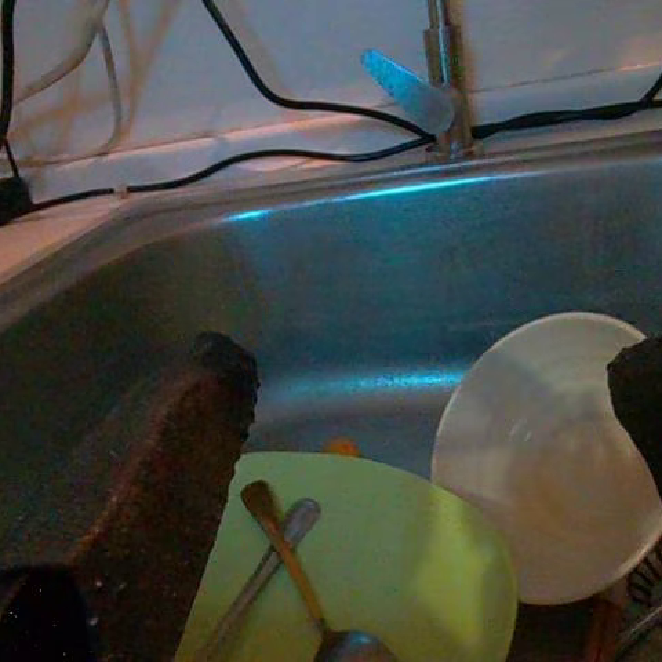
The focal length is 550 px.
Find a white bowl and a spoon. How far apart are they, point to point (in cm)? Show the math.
White bowl: at (548, 454), depth: about 32.9 cm
Spoon: at (302, 584), depth: about 30.4 cm
Gap in the image plane: about 15.7 cm
Depth gap = 32.9 - 30.4 = 2.5 cm
Total distance = sqrt(gap in the image plane^2 + depth gap^2) = sqrt(15.7^2 + 2.5^2) = 15.9 cm
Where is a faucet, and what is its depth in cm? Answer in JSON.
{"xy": [436, 69], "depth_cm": 38.5}
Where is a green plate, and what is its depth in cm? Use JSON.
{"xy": [379, 566], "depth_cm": 30.6}
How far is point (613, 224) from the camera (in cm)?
36.8
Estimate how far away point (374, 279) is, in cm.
41.2
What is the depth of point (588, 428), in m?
0.32
